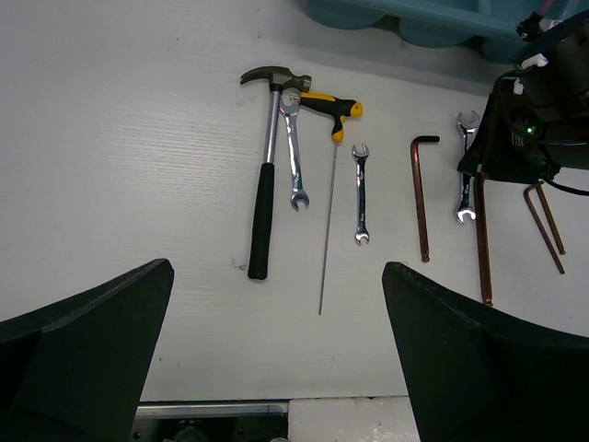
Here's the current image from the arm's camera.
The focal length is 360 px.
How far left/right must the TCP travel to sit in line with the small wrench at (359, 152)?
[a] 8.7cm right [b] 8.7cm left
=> [a] 8.7cm right
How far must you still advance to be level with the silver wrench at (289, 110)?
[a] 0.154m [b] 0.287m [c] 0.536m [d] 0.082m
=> [b] 0.287m
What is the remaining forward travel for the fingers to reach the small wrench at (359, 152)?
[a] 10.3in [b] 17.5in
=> [a] 10.3in
